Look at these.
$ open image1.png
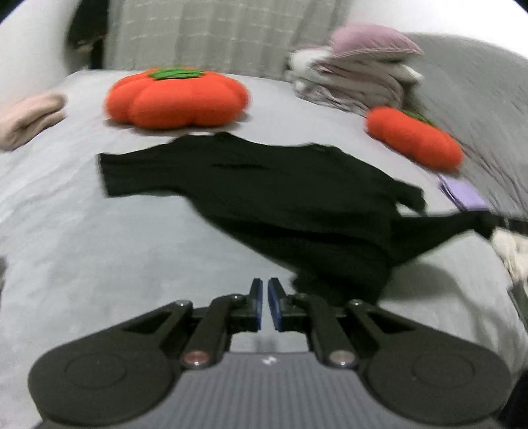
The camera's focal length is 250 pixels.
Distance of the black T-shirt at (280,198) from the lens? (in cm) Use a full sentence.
The scene depth at the black T-shirt at (280,198) is 35.5 centimetres.
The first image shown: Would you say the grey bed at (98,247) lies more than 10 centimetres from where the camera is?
yep
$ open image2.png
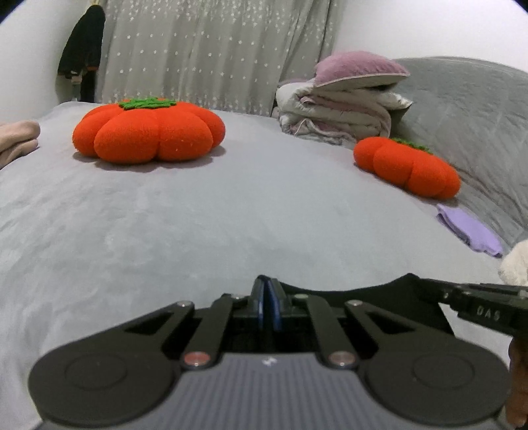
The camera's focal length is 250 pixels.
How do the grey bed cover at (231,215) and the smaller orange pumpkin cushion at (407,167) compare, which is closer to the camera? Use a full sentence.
When the grey bed cover at (231,215) and the smaller orange pumpkin cushion at (407,167) are compared by distance to the camera, the closer is the grey bed cover.
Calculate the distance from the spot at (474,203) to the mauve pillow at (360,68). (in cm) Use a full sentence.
A string stretched from the spot at (474,203) to the mauve pillow at (360,68) would measure 68.8 centimetres.
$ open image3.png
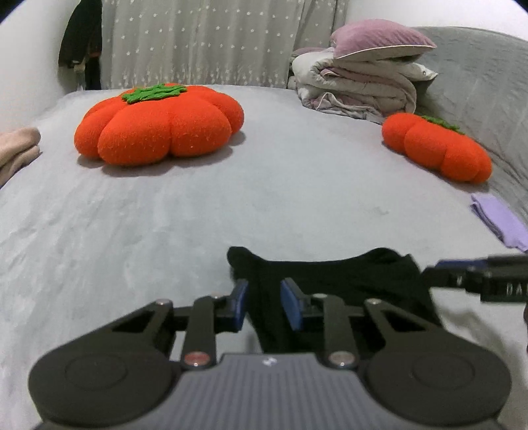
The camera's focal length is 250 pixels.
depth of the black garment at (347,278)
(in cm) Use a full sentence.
In this image, the depth of the black garment at (347,278) is roughly 23.7 centimetres.
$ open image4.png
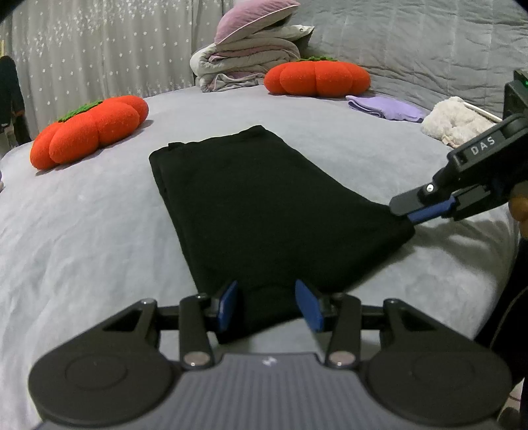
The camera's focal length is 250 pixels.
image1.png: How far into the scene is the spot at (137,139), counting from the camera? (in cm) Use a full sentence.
In camera coordinates, the spot at (137,139) has a depth of 42.8 centimetres.
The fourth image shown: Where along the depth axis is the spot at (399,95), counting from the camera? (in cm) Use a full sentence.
The spot at (399,95) sits 69.8 centimetres from the camera.
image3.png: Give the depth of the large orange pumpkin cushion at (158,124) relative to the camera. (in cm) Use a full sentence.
From the lens, the large orange pumpkin cushion at (158,124) is about 35.8 centimetres away.
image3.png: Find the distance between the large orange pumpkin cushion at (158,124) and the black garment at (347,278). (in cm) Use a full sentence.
The distance of the large orange pumpkin cushion at (158,124) from the black garment at (347,278) is about 36.6 centimetres.
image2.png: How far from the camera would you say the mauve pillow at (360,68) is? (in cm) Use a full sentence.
From the lens, the mauve pillow at (360,68) is about 81.1 centimetres away.
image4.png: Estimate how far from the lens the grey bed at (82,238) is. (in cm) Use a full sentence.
The camera is separated from the grey bed at (82,238) by 21.6 centimetres.
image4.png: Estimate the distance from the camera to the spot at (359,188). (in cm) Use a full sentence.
The distance between the lens and the spot at (359,188) is 26.9 centimetres.
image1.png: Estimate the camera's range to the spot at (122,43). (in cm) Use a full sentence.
The distance between the lens and the spot at (122,43) is 158.6 centimetres.
